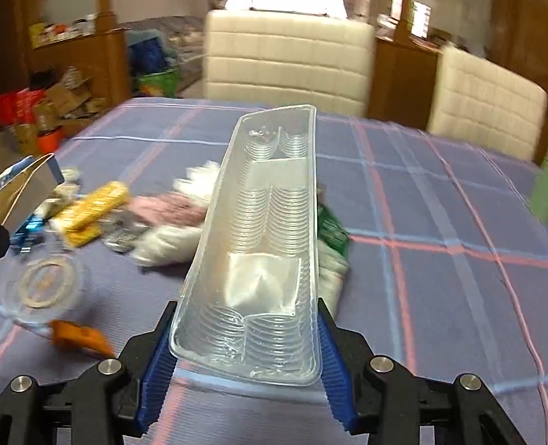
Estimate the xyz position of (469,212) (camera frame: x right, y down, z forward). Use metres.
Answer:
(0.268, -0.015, 0.366)

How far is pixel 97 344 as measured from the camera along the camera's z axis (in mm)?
172

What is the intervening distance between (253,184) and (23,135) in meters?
2.676

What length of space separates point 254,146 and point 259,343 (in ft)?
0.418

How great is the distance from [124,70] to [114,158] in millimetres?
2123

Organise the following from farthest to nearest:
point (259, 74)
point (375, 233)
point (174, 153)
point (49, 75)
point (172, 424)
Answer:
point (49, 75) > point (259, 74) > point (174, 153) > point (375, 233) > point (172, 424)

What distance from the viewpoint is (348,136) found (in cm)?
50.7

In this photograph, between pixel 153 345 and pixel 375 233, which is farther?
pixel 375 233

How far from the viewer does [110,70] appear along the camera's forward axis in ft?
6.108

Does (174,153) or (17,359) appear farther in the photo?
(174,153)

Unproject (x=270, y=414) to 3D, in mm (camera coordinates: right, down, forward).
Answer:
(1, 118, 166)

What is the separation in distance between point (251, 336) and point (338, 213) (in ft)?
0.770

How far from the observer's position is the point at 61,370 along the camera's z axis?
0.162 meters

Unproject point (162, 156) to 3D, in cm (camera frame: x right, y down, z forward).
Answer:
(-15.0, -9.1, 40.1)

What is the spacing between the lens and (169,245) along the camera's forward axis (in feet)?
0.750

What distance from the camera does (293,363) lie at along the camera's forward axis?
0.109 metres

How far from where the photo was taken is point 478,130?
0.702m

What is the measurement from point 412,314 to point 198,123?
0.437 m

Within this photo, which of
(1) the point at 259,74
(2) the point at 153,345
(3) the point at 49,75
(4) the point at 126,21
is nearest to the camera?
(2) the point at 153,345

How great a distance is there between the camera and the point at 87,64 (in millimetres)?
1816

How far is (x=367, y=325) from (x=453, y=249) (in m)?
0.157

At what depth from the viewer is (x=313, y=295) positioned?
0.416 feet

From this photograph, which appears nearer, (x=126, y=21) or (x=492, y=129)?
(x=492, y=129)
